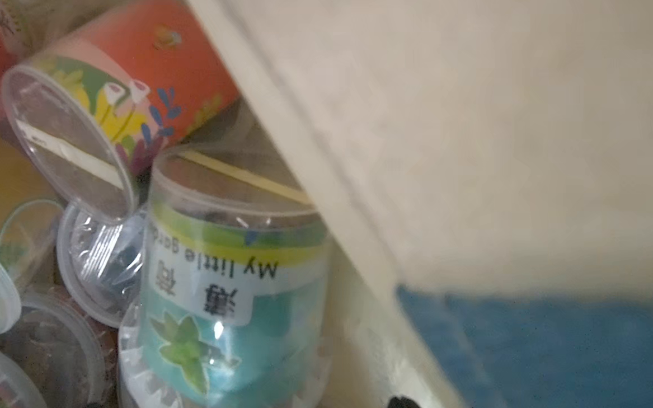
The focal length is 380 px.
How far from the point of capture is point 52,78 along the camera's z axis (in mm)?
86

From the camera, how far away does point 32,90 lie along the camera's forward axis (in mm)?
88

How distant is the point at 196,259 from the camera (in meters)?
0.091

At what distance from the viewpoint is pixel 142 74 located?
0.323ft

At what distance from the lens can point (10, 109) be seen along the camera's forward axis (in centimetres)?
9.4

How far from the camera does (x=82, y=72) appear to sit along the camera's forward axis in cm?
8.9

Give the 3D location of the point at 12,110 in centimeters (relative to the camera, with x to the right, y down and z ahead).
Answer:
(-9.2, -2.6, 9.4)

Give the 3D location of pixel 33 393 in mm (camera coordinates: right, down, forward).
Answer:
(-119, 72, 132)

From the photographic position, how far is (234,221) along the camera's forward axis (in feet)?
0.293

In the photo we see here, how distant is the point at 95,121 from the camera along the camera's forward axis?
0.294 ft

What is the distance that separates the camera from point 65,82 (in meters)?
0.087
